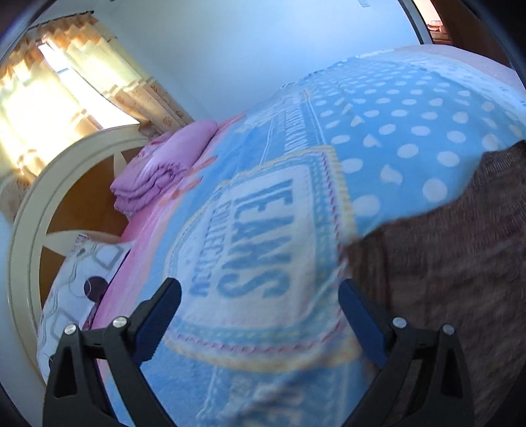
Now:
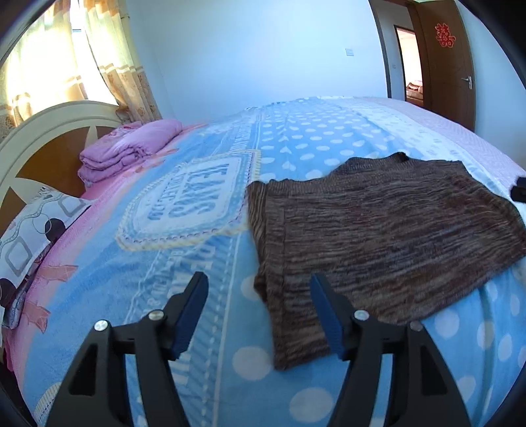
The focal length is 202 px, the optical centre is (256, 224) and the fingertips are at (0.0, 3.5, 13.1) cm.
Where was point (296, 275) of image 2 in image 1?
out of view
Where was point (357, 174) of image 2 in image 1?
[501, 196]
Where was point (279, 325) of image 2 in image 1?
out of view
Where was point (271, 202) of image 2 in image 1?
[400, 295]
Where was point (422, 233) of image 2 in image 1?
out of view
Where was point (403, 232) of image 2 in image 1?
out of view
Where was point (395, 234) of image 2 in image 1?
out of view
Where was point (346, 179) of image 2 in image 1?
[495, 210]
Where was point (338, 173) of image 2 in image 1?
[476, 192]
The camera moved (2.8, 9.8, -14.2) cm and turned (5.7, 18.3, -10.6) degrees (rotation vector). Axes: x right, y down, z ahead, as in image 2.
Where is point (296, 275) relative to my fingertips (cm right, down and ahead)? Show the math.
In image 1: out of view, so can't triangulate
Estimated depth ≈ 17.5 cm
Right of the camera = (x - centre x) × depth / focal length = (296 - 256) × 17.5 / 202 = 3.5 cm
Down from the camera = (y - centre y) × depth / focal length = (275 - 224) × 17.5 / 202 = 4.4 cm
Offset = (right, down, depth) - fingertips = (3.5, 4.4, 17.5) - (0.0, 3.5, 13.1) = (3.5, 0.9, 4.4) cm
If I closed now, would that point be between the fingertips? no
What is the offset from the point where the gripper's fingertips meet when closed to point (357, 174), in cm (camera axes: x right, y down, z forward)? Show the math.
In image 1: (501, 196)
Lens distortion: too large to triangulate
Estimated depth ≈ 27.2 cm
Right of the camera ≈ 15.2 cm
Down from the camera ≈ -7.6 cm
Offset = (right, down, depth) - fingertips = (15.2, -7.6, 27.2) - (0.0, 3.5, 13.1) = (15.2, -11.1, 14.1) cm
If I closed now, would that point be between the fingertips? no
